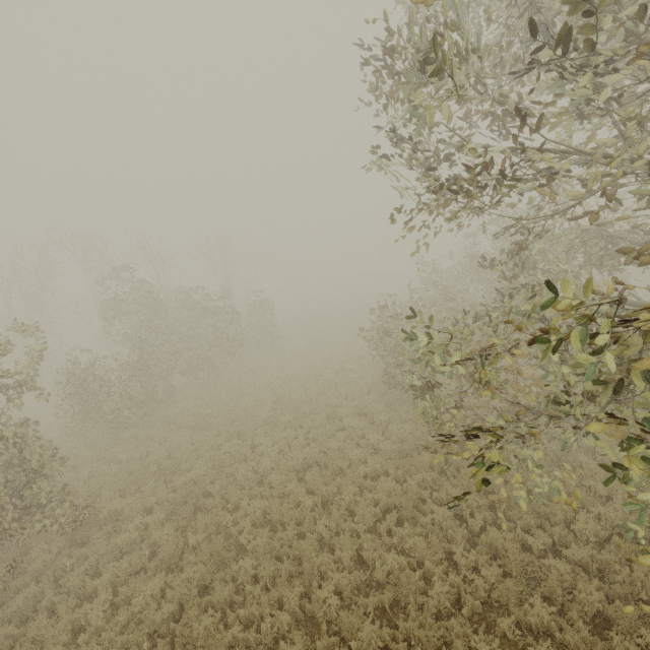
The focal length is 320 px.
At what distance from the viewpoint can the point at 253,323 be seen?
24812 millimetres

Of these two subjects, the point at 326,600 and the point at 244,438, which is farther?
the point at 244,438

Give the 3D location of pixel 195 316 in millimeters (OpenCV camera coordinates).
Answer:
(-8168, -545, 20500)

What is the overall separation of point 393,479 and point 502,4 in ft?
36.5

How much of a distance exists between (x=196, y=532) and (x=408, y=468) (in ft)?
21.8

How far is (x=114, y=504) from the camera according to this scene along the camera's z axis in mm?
10281

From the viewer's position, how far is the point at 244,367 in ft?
74.0

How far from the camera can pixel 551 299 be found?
2.24 m

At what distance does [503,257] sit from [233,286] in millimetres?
25698

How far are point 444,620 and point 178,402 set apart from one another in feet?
52.4

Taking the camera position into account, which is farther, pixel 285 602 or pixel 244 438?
pixel 244 438

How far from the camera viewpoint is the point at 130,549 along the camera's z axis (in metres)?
9.03

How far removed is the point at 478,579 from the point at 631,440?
6.05 metres

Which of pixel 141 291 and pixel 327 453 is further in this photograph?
pixel 141 291

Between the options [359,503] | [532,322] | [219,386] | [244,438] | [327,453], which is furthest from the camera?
[219,386]

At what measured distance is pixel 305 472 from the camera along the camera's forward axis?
1136 cm

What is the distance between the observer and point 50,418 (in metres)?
18.2

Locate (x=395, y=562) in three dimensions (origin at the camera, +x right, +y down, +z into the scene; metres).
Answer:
(1.62, 5.43, 7.45)

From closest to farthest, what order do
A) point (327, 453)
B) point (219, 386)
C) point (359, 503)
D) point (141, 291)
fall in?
point (359, 503)
point (327, 453)
point (141, 291)
point (219, 386)

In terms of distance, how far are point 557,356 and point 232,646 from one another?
8.12 m

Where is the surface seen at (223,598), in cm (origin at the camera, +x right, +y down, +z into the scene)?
(-225, 610, 725)

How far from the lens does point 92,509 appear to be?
1116 centimetres

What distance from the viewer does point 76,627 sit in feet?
24.1
